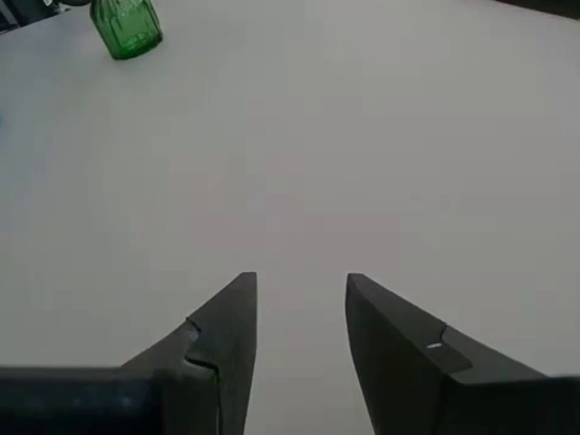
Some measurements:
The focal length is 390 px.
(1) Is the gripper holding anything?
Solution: No, there is nothing between its fingers.
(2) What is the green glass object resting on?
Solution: It is resting on a plain, light grey surface.
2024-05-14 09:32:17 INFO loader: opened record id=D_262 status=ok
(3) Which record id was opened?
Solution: D_262
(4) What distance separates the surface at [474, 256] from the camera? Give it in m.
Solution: Looks like 0.171 metres.
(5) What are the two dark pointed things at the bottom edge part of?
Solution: Gripper
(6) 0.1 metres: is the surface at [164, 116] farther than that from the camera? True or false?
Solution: true
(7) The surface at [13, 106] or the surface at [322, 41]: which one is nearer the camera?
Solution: The closer one is the surface at [322, 41].
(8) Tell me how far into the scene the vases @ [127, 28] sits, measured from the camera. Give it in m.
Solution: Estimated at 0.396 metres.
